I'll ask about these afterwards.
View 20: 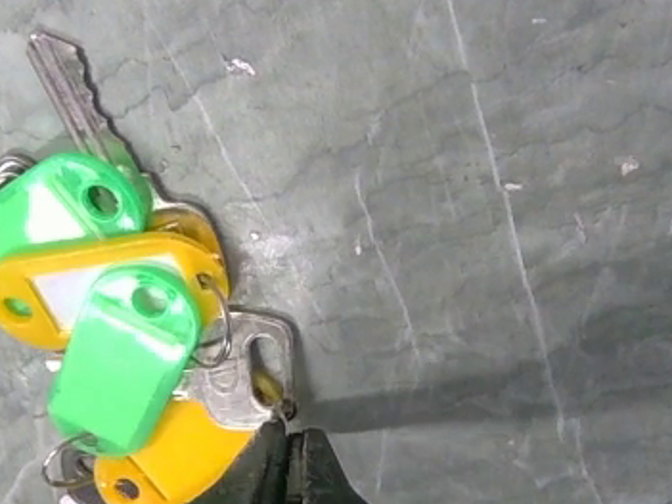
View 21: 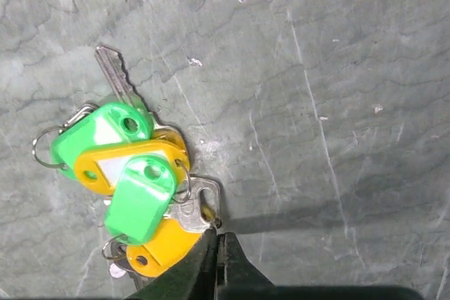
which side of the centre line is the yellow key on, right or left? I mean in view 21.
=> left
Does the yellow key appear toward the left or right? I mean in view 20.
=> left
